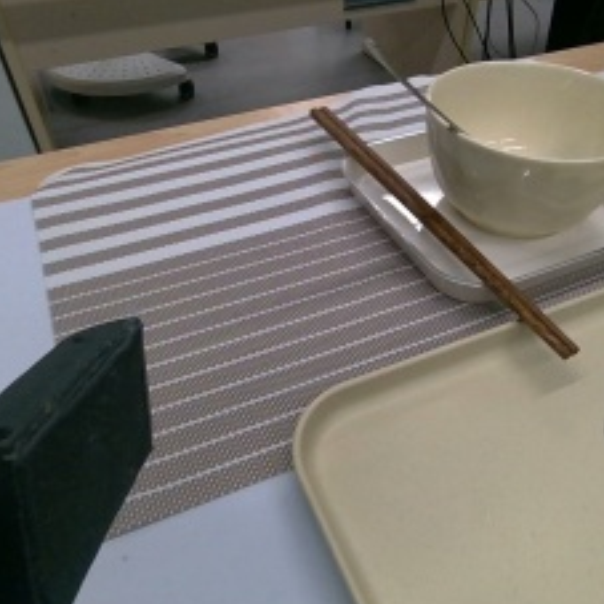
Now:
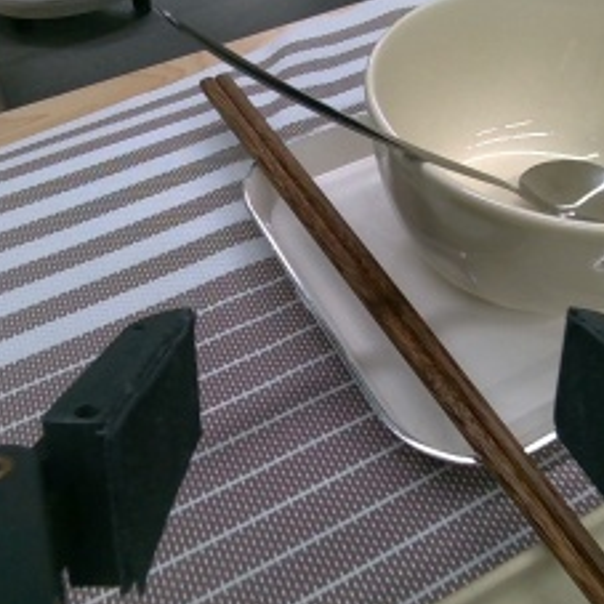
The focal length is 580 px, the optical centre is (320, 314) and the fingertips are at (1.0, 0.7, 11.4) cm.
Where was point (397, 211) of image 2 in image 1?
[439, 175]
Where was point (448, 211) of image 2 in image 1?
[472, 158]
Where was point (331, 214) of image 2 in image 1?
[397, 176]
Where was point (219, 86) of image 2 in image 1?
[324, 114]
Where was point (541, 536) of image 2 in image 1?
[522, 321]
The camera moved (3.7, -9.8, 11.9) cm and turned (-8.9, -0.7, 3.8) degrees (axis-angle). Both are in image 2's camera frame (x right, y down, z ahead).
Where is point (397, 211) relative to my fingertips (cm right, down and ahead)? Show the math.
In image 1: (439, 175)
Lens distortion: small
Corrected for the turn = (439, 175) rotated by (8.9, 0.7, -3.8) degrees = (440, 66)
Disparity in y = 66 − 211 = -145 px
Pixels from centre = 66 − 314 = -248 px
Depth = (focal length × move down − pixels from centre × move ahead) / disparity = (580 × (-9.8) − (-248) × 11.9) / (-145) = (-5684 − (-2951.2)) / (-145) = -2732.8 / (-145) = 18.8 cm
Right of the camera = (x − centre x) × depth / focal length = (397 − 320) × 18.8 / 580 = 2.5 cm
Down from the camera = (y − centre y) × depth / focal length = (211 − 314) × 18.8 / 580 = -3.3 cm
From the fingertips = (right, down, depth) − fingertips = (2.5, -3.3, 18.8) − (1.0, 0.7, 11.4) = (1.5, -4.0, 7.4) cm
If I closed now, would that point be between the fingertips? no
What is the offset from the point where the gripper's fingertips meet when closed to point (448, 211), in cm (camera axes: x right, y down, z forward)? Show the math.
In image 1: (472, 158)
Lens distortion: small
Corrected for the turn = (472, 158) rotated by (8.9, 0.7, -3.8) degrees = (474, 45)
Disparity in y = 45 − 211 = -166 px
Pixels from centre = 45 − 314 = -269 px
Depth = (focal length × move down − pixels from centre × move ahead) / disparity = (580 × (-9.8) − (-269) × 11.9) / (-166) = (-5684 − (-3201.1)) / (-166) = -2482.9 / (-166) = 15.0 cm
Right of the camera = (x − centre x) × depth / focal length = (448 − 320) × 15.0 / 580 = 3.3 cm
Down from the camera = (y − centre y) × depth / focal length = (211 − 314) × 15.0 / 580 = -2.7 cm
From the fingertips = (right, down, depth) − fingertips = (3.3, -2.7, 15.0) − (1.0, 0.7, 11.4) = (2.3, -3.4, 3.6) cm
If I closed now, would that point be between the fingertips? no
